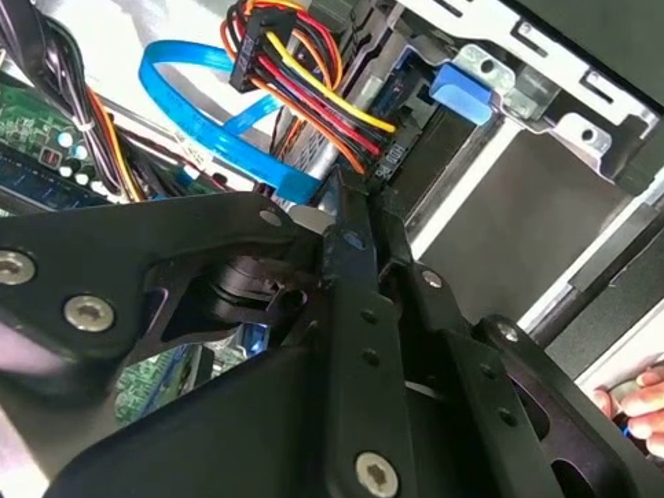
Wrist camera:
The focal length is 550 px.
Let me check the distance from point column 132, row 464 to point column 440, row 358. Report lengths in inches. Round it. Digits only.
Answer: 2
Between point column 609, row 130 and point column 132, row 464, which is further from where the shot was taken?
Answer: point column 609, row 130
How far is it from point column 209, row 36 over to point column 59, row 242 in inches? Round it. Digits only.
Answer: 9
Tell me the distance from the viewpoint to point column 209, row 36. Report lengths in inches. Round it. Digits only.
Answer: 11
